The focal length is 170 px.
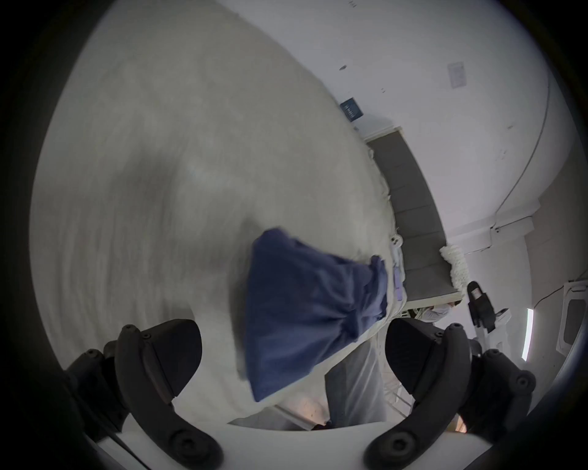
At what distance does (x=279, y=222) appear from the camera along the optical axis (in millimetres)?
191

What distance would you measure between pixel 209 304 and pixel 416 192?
3.522ft

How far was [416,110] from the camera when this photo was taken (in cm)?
84.4

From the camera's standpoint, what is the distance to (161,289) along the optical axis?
0.276ft

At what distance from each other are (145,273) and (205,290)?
44mm

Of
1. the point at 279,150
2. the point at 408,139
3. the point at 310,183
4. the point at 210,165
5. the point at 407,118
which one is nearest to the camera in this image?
the point at 210,165

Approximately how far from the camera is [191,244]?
109 millimetres

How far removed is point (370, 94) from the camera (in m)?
0.808

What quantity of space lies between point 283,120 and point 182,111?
0.180 metres

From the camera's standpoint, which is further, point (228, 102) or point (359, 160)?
point (359, 160)

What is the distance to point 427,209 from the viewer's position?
75.9 centimetres

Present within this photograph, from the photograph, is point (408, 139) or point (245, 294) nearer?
point (245, 294)

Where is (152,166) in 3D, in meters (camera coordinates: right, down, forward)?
(-0.102, -0.049, 0.090)

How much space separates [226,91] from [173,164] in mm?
140

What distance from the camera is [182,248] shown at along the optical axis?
0.339 ft

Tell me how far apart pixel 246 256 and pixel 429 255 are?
915 mm

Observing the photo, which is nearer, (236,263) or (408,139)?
(236,263)

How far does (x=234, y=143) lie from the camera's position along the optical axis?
0.160 metres

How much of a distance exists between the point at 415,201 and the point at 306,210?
0.885m

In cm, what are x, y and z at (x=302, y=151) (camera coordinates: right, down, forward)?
(1.3, -14.3, 27.3)

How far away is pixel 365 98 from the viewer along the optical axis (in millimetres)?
843

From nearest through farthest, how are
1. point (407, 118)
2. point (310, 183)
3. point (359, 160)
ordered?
point (310, 183)
point (359, 160)
point (407, 118)

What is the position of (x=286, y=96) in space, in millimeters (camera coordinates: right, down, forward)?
(-16, -290, 286)
